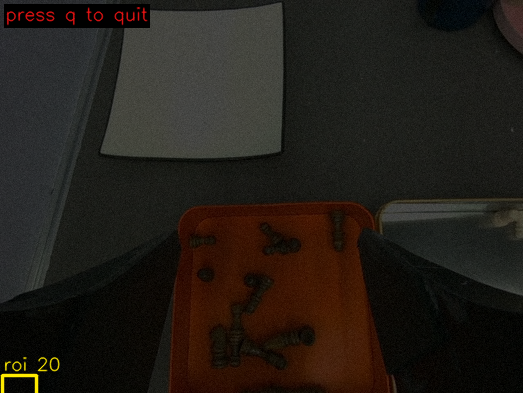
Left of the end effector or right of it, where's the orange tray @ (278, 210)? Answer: right
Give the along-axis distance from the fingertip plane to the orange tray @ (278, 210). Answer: 0.117 m
